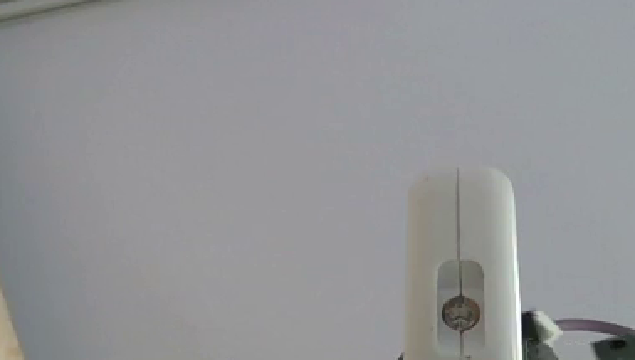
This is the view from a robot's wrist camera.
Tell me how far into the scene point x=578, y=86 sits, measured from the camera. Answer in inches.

33.8 inches or so.

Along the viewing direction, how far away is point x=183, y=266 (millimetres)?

It's about 820 millimetres away.

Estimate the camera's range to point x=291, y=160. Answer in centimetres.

Its depth is about 84.3 centimetres.

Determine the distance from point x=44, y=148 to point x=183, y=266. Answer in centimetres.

About 18.7 centimetres.

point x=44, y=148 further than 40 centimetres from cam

Yes.

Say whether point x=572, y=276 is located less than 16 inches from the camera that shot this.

No.

